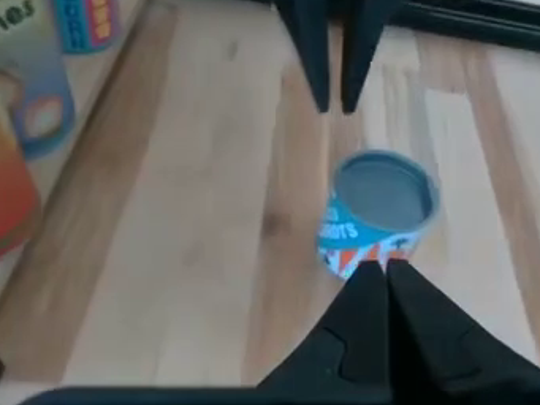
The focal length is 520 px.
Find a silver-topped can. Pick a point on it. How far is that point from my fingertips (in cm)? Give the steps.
Where the fingertips would meet: pixel (374, 286), depth ≈ 10.9 cm
Silver-topped can: pixel (385, 193), depth ≈ 30.2 cm
Forward = object depth - fingertip depth = 30.2 - 10.9 = 19.3 cm
Right of the fingertips ≈ 2.5 cm
Down from the fingertips ≈ -2.2 cm
Distance = sqrt(forward^2 + right^2 + down^2) = sqrt(19.3^2 + 2.5^2 + (-2.2)^2) = 19.6 cm
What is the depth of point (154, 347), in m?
0.27
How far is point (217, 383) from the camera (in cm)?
26.6
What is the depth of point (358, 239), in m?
0.29
